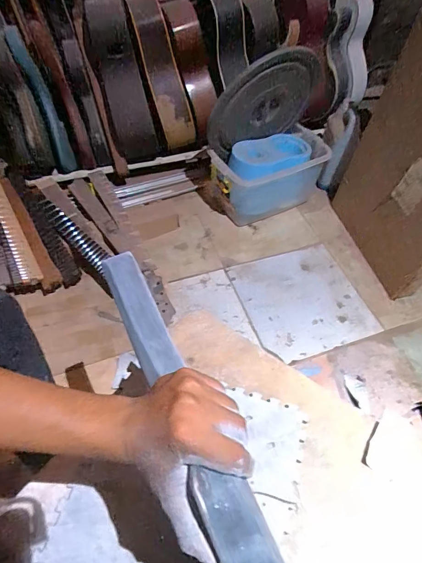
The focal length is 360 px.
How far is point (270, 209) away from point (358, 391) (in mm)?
722

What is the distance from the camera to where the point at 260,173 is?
1285mm

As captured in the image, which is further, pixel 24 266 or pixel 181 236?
pixel 181 236

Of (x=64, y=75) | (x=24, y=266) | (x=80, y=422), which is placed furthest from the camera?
(x=64, y=75)

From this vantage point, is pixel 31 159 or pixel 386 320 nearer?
pixel 386 320

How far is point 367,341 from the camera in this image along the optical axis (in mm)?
1128

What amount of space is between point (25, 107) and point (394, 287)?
1.459 m

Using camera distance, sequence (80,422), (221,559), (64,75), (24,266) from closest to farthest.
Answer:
(221,559) → (80,422) → (24,266) → (64,75)

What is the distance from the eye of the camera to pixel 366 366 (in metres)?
1.078

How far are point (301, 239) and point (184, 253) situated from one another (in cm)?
44.4

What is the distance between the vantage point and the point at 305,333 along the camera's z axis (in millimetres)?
1131

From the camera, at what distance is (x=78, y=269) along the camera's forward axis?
1184mm

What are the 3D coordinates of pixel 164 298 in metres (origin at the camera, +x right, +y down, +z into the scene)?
(-0.143, 0.052, 1.120)

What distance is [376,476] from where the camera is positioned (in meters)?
0.917

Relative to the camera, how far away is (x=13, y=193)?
4.062 ft

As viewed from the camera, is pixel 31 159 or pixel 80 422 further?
pixel 31 159

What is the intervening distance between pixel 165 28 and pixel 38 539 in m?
1.405

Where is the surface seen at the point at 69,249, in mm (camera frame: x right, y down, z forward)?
(-468, -105, 1196)

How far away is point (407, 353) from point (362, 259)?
37.6 centimetres

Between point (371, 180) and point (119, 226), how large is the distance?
91.2cm

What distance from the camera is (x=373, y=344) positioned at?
3.693 ft

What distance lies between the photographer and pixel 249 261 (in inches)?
51.31

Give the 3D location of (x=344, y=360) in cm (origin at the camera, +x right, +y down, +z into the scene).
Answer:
(40.0, 23.7, 108.4)
